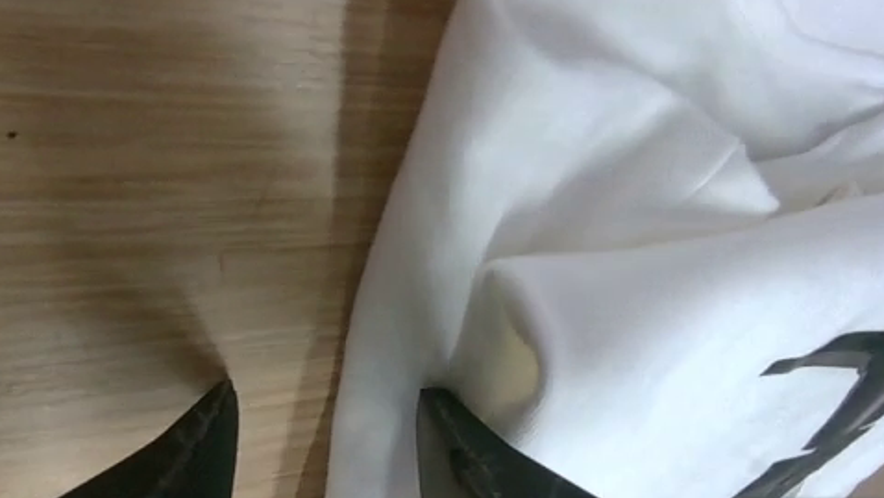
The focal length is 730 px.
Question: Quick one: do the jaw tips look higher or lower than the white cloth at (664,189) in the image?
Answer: lower

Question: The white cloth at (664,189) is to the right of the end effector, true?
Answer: yes

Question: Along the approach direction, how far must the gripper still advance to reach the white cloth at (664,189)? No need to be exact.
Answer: about 2 cm

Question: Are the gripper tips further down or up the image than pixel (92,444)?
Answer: up

